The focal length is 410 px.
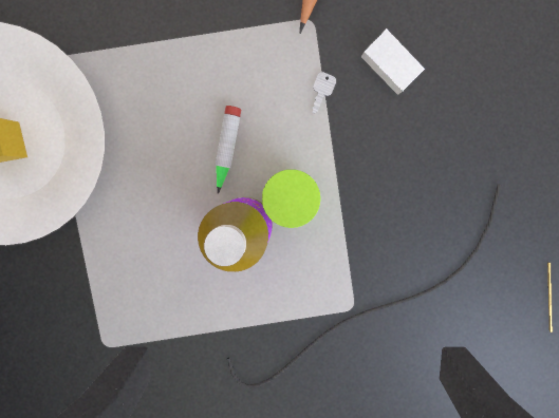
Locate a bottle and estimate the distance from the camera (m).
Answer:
(230, 238), 0.306 m

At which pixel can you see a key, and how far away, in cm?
[322, 89], 43.7 cm

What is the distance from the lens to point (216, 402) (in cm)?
47.2

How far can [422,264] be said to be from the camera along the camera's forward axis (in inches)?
17.84

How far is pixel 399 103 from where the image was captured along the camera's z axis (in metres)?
0.440

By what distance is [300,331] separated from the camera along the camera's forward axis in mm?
463

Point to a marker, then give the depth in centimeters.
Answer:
(226, 144), 43.1 centimeters

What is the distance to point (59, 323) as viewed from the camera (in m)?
0.469

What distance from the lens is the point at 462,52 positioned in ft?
1.426

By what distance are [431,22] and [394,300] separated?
30.6cm

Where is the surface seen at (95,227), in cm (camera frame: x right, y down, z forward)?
(-20.2, 2.1, 45.8)

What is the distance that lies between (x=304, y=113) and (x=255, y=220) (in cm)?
15.8

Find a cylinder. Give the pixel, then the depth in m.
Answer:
(291,198), 0.382 m

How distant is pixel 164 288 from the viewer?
462mm

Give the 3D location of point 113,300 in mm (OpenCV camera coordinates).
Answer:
(-186, 103, 464)

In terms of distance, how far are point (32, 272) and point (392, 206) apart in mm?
408

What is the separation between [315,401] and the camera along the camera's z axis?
0.469 metres

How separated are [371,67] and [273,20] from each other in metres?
0.115

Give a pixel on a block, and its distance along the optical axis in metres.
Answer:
[392,61], 0.418 metres
